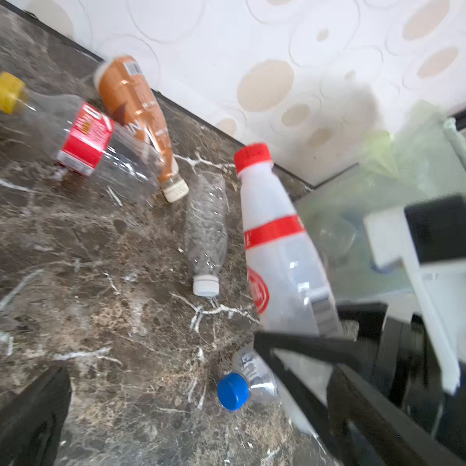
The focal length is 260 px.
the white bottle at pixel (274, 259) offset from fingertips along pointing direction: 0.10 m.
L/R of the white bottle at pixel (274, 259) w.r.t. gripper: Right.
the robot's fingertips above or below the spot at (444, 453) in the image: Above.
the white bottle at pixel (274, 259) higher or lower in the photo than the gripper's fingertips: Higher.
